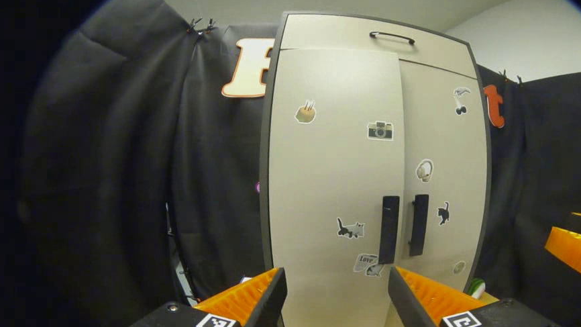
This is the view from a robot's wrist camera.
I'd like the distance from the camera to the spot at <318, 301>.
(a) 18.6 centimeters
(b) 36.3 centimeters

b

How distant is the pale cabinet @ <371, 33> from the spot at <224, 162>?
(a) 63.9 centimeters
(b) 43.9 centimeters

a

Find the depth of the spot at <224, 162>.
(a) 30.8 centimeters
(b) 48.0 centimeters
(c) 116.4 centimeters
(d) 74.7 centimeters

d

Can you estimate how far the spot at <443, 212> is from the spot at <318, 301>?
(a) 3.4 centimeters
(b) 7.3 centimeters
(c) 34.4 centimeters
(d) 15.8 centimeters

c

